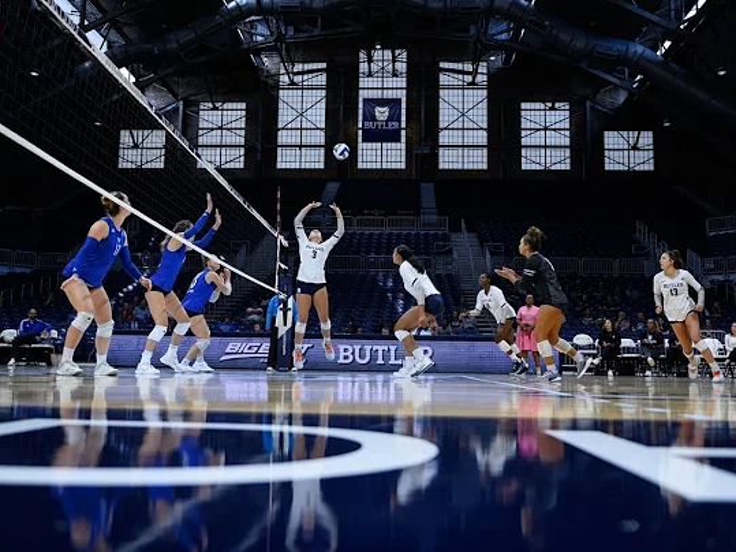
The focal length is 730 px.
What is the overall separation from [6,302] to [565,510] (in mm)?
27512

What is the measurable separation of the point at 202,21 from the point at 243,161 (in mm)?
7569

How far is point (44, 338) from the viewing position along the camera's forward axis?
48.3 ft

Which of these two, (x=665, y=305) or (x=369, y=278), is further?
(x=369, y=278)

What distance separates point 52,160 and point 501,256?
21.8 m

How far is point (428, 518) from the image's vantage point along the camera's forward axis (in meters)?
0.91

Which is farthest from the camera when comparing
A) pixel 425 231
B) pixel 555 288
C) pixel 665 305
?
pixel 425 231

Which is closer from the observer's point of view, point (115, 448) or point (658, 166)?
point (115, 448)

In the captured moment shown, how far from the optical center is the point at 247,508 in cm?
93

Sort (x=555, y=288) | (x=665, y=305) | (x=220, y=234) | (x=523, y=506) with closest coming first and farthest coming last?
(x=523, y=506)
(x=555, y=288)
(x=665, y=305)
(x=220, y=234)

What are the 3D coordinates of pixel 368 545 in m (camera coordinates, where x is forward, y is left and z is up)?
(0.79, 0.00, -0.29)

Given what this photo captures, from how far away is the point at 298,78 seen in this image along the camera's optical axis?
2846 cm

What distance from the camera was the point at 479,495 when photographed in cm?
108

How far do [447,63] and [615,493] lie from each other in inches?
1136

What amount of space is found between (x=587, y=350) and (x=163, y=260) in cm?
1165

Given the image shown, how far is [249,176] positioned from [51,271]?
8.13m

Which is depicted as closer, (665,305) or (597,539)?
(597,539)

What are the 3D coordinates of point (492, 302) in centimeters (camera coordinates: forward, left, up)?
(1155, -195, -42)

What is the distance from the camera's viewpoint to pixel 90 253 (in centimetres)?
627

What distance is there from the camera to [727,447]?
1813mm

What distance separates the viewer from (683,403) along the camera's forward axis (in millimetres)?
3860

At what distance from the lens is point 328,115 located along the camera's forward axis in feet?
93.2

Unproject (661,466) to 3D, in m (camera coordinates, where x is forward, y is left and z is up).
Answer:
(1.42, -0.56, -0.36)
